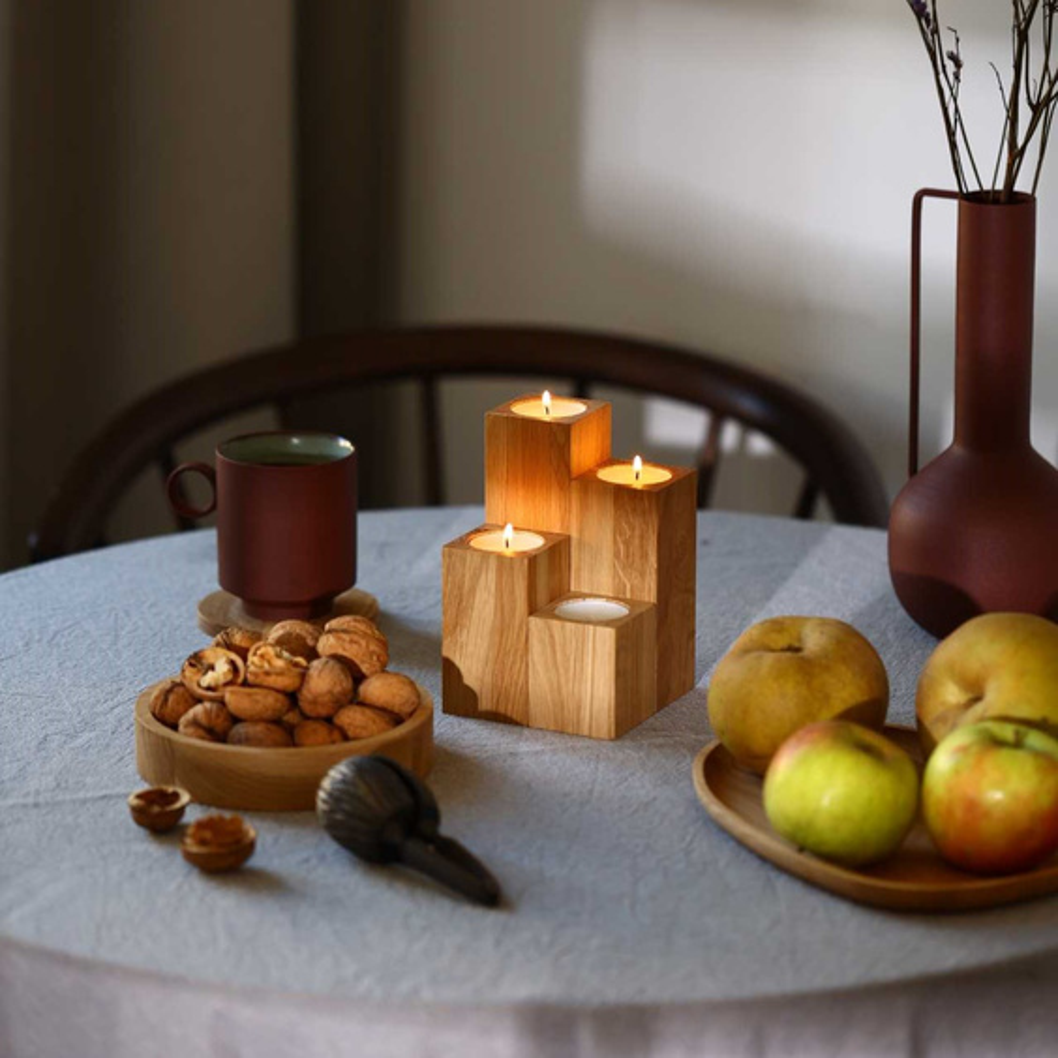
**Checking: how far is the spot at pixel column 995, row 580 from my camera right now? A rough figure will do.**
1.6 meters

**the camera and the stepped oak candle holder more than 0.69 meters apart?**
Yep

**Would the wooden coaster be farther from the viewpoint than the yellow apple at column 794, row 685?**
Yep

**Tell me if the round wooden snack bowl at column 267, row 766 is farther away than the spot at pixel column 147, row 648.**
Nope

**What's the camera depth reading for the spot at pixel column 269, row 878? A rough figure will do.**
1.3 meters

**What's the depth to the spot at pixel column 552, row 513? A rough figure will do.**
1.5 meters

